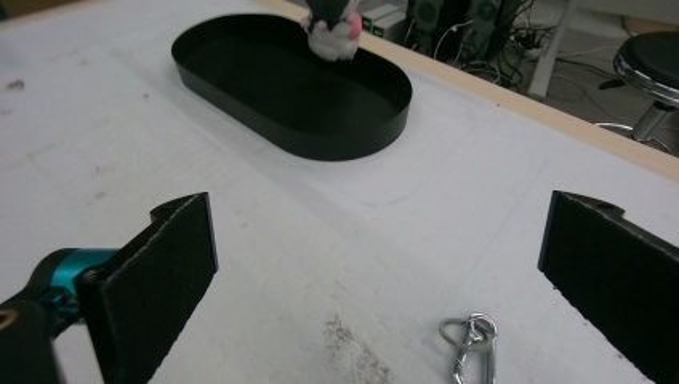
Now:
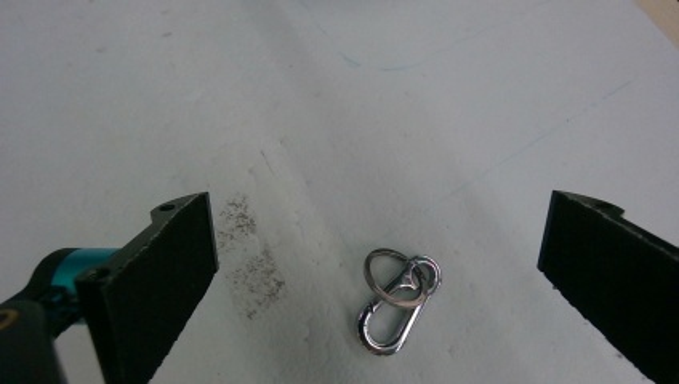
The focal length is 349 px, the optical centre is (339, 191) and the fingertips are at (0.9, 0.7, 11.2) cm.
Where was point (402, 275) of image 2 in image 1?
[469, 332]
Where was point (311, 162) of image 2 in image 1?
[371, 277]
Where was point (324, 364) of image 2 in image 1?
out of view
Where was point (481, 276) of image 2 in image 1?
[522, 317]
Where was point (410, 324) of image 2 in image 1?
[492, 366]
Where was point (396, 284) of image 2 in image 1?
[467, 341]
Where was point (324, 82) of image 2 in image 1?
[357, 222]
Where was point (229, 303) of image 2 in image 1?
out of view
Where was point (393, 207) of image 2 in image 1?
[439, 288]
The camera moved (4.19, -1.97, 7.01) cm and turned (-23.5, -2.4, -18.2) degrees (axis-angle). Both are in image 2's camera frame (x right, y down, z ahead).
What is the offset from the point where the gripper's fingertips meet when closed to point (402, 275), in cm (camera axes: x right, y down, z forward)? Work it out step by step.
Same point in image 1: (469, 332)
Lens distortion: small
Without the rotation = (469, 332) rotated by (23.5, 2.4, 18.2) degrees = (448, 217)
Parallax in y = 217 − 275 = -58 px
Pixels from centre = 217 − 191 = 26 px
Depth = (focal length × move down − pixels from centre × move ahead) ÷ parallax = (349 × (-1.97) − 26 × 7.01) ÷ (-58) = (-687.53 − 182.26) ÷ (-58) = -869.79 ÷ (-58) = 15.0 cm
Right of the camera = (x − centre x) × depth ÷ focal length = (402 − 339) × 15.0 ÷ 349 = 2.7 cm
Down from the camera = (y − centre y) × depth ÷ focal length = (275 − 191) × 15.0 ÷ 349 = 3.6 cm
From the fingertips = (right, down, depth) − fingertips = (2.7, 3.6, 15.0) − (0.9, 0.7, 11.2) = (1.8, 2.9, 3.8) cm
Is that point where the fingertips would close? no
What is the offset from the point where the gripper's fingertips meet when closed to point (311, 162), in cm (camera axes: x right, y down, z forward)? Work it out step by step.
Same point in image 1: (371, 277)
Lens distortion: small
Without the rotation = (371, 277) rotated by (23.5, 2.4, 18.2) degrees = (380, 142)
Parallax in x = 380 − 311 = 69 px
Pixels from centre = 380 − 339 = 41 px
Depth = (focal length × move right − pixels from centre × move ahead) ÷ parallax = (349 × 4.19 − 41 × 7.01) ÷ 69 = (1462.31 − 287.41) ÷ 69 = 1174.9 ÷ 69 = 17.0 cm
Right of the camera = (x − centre x) × depth ÷ focal length = (311 − 339) × 17.0 ÷ 349 = -1.4 cm
Down from the camera = (y − centre y) × depth ÷ focal length = (162 − 191) × 17.0 ÷ 349 = -1.4 cm
From the fingertips = (right, down, depth) − fingertips = (-1.4, -1.4, 17.0) − (0.9, 0.7, 11.2) = (-2.3, -2.1, 5.8) cm
Is that point where the fingertips would close? no
